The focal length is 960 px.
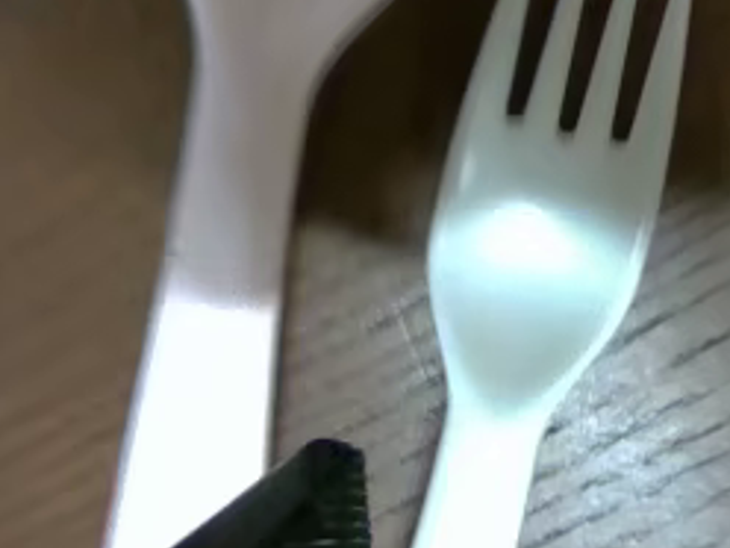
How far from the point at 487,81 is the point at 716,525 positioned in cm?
6.9

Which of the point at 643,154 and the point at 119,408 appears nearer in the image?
the point at 643,154

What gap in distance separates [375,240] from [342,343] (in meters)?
0.015

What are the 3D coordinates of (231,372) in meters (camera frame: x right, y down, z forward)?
(-0.017, 0.013, 0.135)

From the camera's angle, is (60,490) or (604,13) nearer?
(604,13)

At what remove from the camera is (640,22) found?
105 mm

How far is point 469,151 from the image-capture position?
11.6 cm

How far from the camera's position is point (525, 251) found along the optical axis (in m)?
0.119

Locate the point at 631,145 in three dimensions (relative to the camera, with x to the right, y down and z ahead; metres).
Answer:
(0.032, -0.015, 0.111)

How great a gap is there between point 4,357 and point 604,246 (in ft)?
0.271

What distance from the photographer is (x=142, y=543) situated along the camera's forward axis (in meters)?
0.150

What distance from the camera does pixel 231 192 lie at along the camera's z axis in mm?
126

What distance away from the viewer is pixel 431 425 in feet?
0.435

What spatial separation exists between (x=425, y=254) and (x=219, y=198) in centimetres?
2.7

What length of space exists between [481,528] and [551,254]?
0.042m

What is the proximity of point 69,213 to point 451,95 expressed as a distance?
0.052 m

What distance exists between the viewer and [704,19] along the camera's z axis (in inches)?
4.04

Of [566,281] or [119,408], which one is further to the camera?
[119,408]

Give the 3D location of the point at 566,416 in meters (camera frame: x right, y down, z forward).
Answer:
(0.027, 0.019, 0.127)

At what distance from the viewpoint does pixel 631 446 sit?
127 millimetres

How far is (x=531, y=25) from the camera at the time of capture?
0.108 metres
